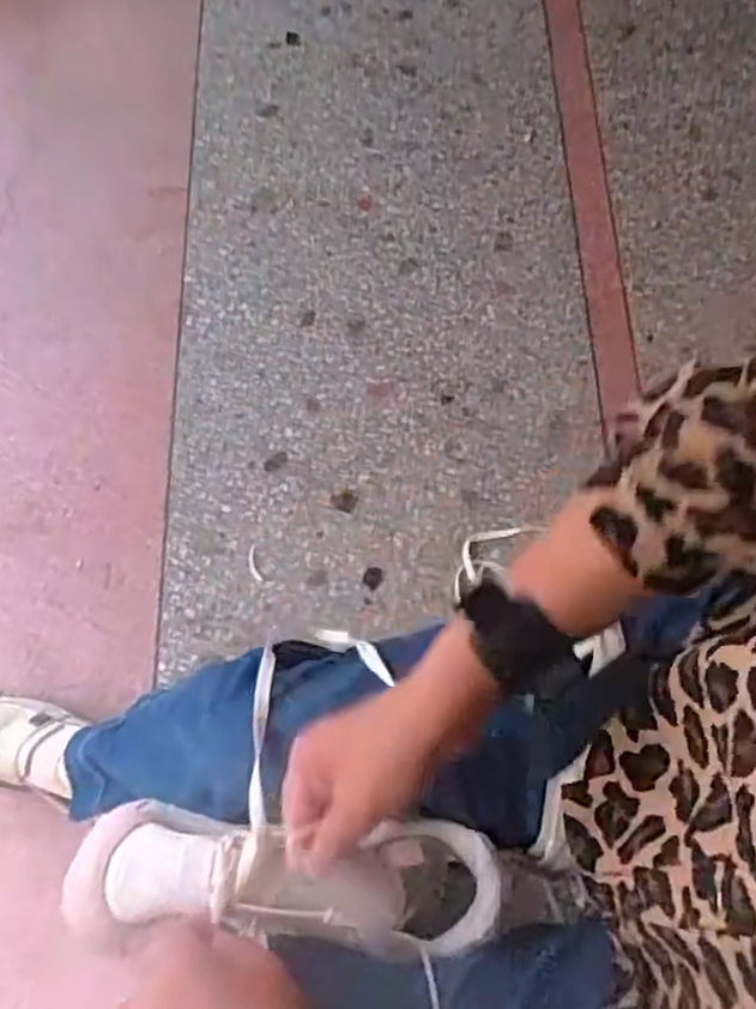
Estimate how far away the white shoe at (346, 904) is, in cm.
47.9
